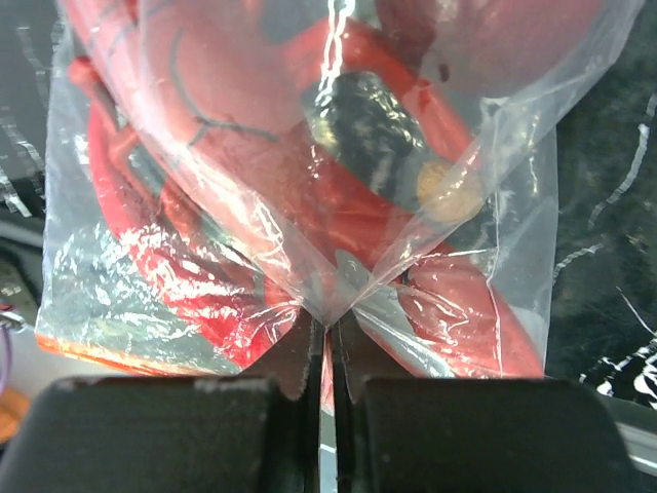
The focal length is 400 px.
Q1. Estimate the camera's range to the surface at 525,250. Round it.
A1. 0.18 meters

Q2. how far away is the dark ball seen at 364,127 from the camera in this shot
Round it.
A2. 0.17 meters

Q3. Report the depth value at the red lobster seen at 210,180. Round it.
A3. 0.18 meters

Q4. Looking at this photo, what's the depth of the surface at 172,108? Round it.
A4. 0.17 meters

Q5. What's the camera depth reading for the surface at 567,108? Round it.
A5. 0.15 meters

Q6. Which is at a greater distance from the camera, the surface at 549,341 or the surface at 339,92?
A6. The surface at 549,341

Q7. Tell me how far into the scene the surface at 526,331 sits, measured from the camera. Round it.
A7. 0.19 meters

Q8. From the camera's point of view, is the surface at 75,146 more than 0.44 meters away? True or false?
A8. False

